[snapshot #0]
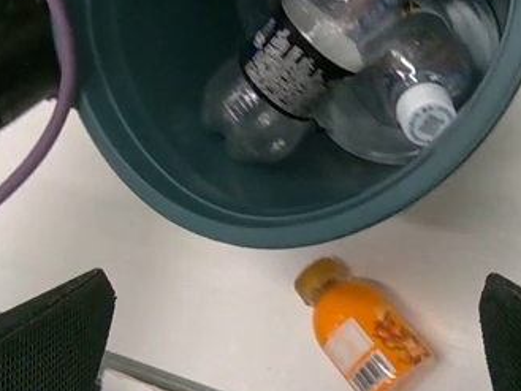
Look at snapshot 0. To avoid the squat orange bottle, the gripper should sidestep left.
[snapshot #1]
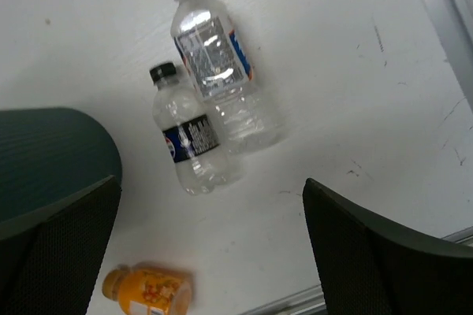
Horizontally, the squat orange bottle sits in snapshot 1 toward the left.
